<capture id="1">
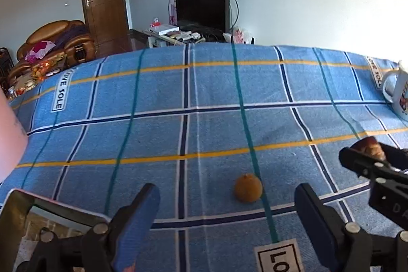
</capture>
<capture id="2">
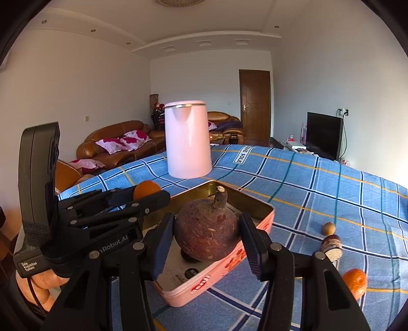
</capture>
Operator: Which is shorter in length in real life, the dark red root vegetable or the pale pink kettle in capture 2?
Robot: The dark red root vegetable
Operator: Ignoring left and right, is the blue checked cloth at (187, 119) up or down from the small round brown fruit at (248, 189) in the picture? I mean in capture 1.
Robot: Up
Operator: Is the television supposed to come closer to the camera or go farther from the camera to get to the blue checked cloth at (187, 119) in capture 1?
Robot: Closer
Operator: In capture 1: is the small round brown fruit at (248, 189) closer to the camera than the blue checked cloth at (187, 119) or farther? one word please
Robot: Closer
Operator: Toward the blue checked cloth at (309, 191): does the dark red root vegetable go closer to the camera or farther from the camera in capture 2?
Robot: Farther
